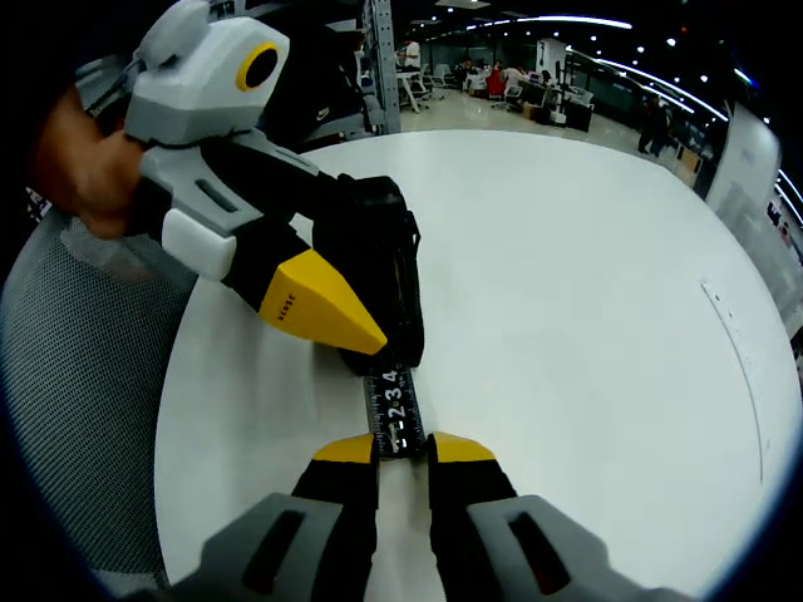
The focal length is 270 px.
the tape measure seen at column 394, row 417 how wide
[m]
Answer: 0.024 metres.
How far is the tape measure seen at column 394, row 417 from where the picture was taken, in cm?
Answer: 12.0 centimetres.
